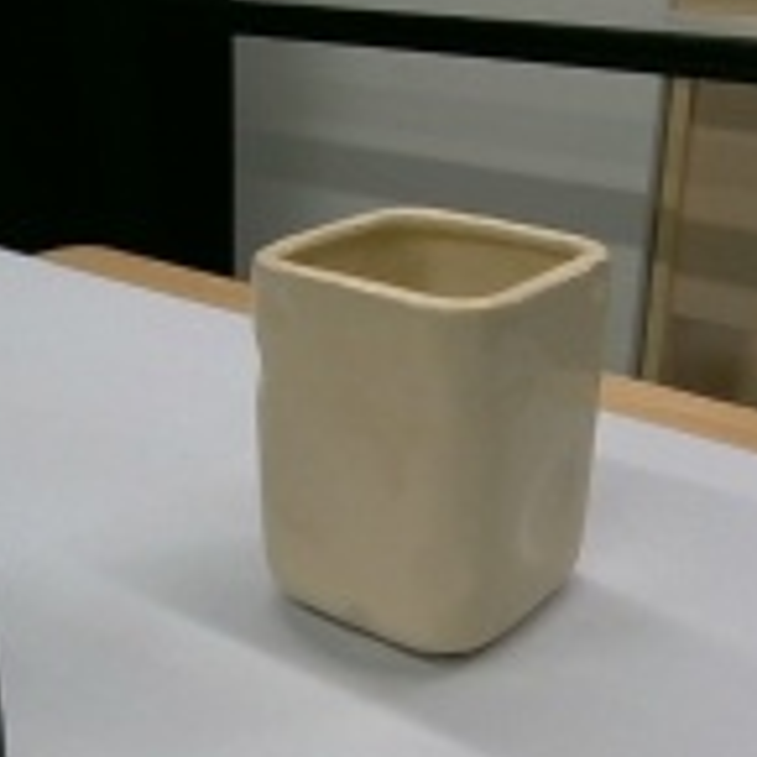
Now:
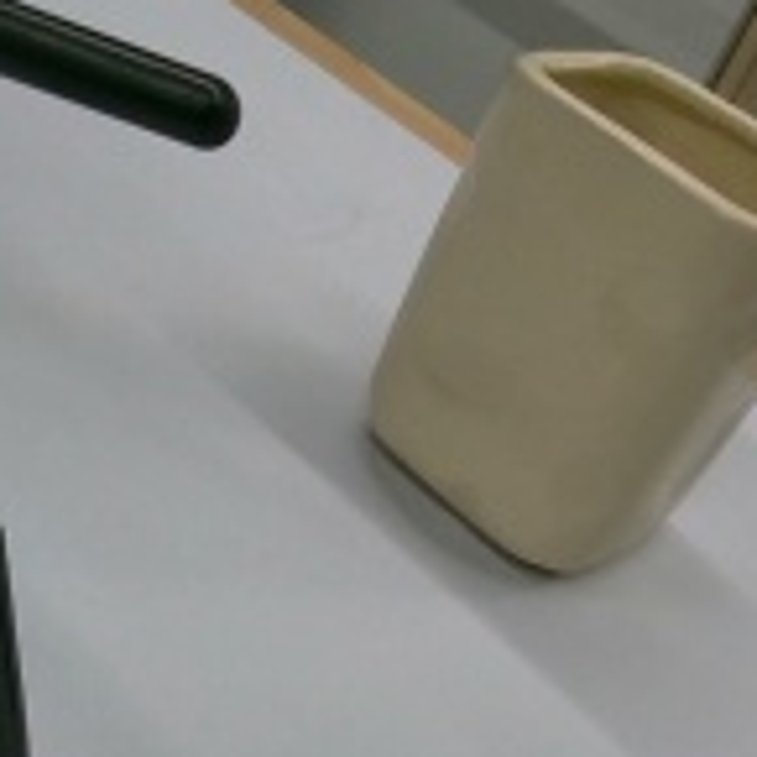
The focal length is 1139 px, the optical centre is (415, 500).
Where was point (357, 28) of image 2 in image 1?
hidden
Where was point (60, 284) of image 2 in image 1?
[3, 563]
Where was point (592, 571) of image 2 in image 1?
[504, 641]
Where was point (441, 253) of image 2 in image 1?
[265, 423]
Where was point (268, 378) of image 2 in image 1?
[191, 578]
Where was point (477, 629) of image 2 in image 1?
[394, 723]
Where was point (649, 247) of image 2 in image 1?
[394, 355]
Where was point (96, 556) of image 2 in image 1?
out of view
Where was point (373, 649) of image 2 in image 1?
out of view
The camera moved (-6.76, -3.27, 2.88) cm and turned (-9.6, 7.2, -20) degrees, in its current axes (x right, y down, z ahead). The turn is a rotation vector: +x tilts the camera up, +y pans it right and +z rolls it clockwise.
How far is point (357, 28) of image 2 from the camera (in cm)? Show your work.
Same point in image 1: hidden, so can't triangulate
Depth by eye ≈ 175.8 cm
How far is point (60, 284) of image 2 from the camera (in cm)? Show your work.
Same point in image 1: (3, 563)
Lens distortion: small
With the camera's turn undone = (3, 563) rotated by (9.6, -7.2, 20) degrees = (-135, 191)
Disparity in x = -135 - 60 = -195 px
Pixels from centre = -135 - 415 = -550 px
Depth = (focal length * move right - pixels from centre * move ahead) / disparity = (1139 * (-6.76) - (-550) * 2.88) / (-195) = (-7699.64 - (-1584)) / (-195) = -6115.64 / (-195) = 31.4 cm
